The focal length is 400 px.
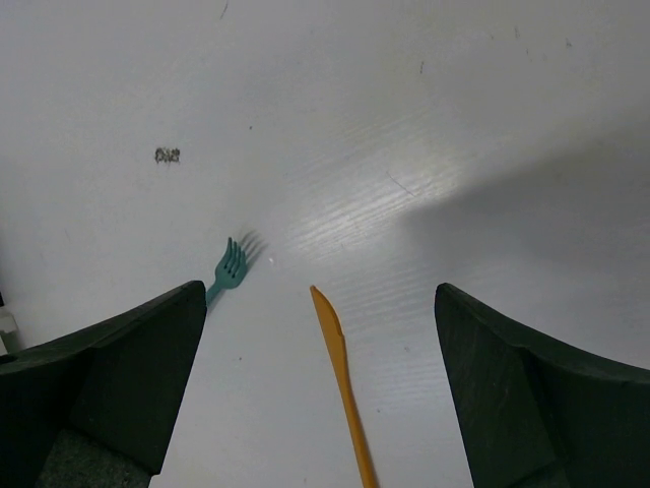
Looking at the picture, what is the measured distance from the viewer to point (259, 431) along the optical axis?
12.55 inches

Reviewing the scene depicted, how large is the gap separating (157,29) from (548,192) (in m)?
0.287

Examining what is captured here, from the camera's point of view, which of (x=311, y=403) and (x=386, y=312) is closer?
(x=386, y=312)

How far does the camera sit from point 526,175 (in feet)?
0.641

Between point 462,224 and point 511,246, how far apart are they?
0.027 meters

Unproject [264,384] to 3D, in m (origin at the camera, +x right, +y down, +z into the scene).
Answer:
(-0.054, 0.111, 0.306)

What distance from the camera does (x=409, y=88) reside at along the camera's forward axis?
0.214m

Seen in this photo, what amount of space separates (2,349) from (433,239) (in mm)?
534

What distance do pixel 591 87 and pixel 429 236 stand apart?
10.2cm

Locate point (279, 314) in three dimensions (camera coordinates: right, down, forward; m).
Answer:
(-0.039, 0.053, 0.286)

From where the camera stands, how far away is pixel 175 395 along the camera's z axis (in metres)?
0.122

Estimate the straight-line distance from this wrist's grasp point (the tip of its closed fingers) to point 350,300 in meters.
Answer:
0.110

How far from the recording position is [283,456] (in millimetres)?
311

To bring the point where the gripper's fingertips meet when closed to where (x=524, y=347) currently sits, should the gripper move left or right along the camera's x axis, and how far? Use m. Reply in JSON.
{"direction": "right", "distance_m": 0.047}

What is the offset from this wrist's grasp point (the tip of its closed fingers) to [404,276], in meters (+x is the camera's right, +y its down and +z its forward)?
(0.047, 0.001, 0.086)

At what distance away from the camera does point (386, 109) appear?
22.2 centimetres

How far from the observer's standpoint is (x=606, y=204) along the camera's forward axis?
0.182 metres

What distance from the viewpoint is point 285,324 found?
28.5 cm

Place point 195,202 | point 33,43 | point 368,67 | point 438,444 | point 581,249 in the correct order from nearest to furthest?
point 581,249 < point 368,67 < point 438,444 < point 195,202 < point 33,43

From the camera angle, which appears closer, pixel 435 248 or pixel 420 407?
pixel 435 248

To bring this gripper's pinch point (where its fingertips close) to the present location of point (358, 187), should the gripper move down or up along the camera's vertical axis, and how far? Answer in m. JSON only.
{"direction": "up", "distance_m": 0.051}

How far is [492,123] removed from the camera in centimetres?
19.8

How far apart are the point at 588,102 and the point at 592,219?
2.10 inches

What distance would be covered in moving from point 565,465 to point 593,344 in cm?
15.6

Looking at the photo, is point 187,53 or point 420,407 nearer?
point 420,407

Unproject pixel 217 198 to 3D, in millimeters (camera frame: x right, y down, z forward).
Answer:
(-86, -31, 293)

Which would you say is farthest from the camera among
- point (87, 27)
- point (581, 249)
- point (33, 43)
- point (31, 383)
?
point (33, 43)
